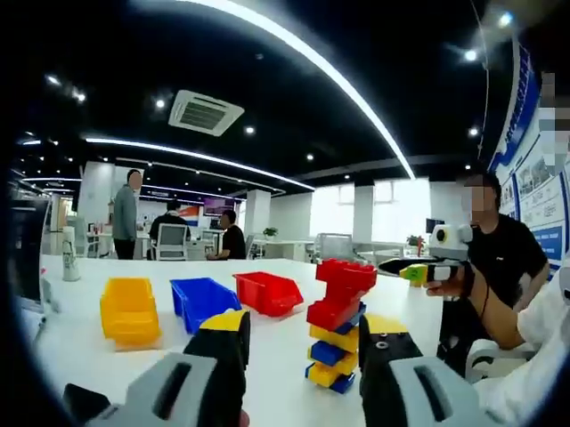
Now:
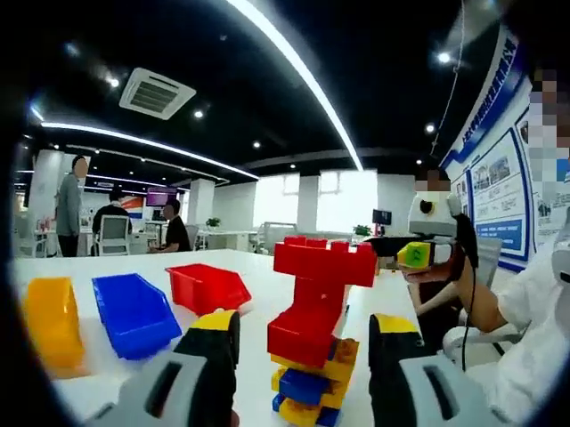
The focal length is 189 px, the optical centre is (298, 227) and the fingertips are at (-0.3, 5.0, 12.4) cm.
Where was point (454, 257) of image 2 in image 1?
[463, 276]
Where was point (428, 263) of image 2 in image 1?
[427, 280]
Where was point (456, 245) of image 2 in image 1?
[464, 266]
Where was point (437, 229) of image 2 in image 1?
[447, 254]
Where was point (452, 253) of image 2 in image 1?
[456, 273]
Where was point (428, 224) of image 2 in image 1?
[441, 250]
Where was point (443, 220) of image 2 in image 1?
[453, 247]
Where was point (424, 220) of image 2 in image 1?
[438, 246]
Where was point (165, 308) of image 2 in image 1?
[236, 306]
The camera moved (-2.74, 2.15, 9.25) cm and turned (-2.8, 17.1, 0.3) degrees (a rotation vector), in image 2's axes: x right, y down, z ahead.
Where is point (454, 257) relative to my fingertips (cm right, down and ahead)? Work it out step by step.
Match in image 1: (463, 276)
Lens distortion: too large to triangulate
Depth by eye ~ 22.1 cm
Right of the camera ~ 24.9 cm
Down from the camera ~ 4.7 cm
Offset = (right, down, depth) - fingertips = (24.9, 4.7, 22.1) - (-0.3, 5.0, 12.4) = (25.2, -0.3, 9.7) cm
Between the fingers? no
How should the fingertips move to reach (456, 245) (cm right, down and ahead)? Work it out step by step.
Match in image 1: (464, 266)
Lens distortion: too large to triangulate
Depth by eye ~ 20.4 cm
Right of the camera ~ 23.3 cm
Down from the camera ~ 2.5 cm
Offset = (right, down, depth) - fingertips = (23.3, 2.5, 20.4) - (-0.3, 5.0, 12.4) = (23.6, -2.5, 8.0) cm
Between the fingers? no
